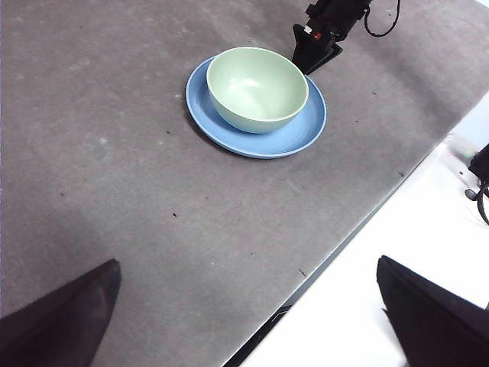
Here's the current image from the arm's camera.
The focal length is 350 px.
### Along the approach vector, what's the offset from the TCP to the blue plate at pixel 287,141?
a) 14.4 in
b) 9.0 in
a) 14.4 in

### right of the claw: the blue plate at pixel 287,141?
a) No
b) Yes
b) Yes

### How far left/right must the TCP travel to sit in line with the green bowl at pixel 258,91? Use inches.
0.4 in right.

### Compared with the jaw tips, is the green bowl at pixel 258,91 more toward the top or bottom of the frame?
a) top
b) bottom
a) top

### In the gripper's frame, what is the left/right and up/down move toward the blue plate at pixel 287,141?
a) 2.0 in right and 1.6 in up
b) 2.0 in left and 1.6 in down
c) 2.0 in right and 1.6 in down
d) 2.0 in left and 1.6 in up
c) 2.0 in right and 1.6 in down

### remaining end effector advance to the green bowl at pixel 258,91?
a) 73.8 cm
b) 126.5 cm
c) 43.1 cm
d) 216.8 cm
c) 43.1 cm

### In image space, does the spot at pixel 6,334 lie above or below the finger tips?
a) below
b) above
a) below

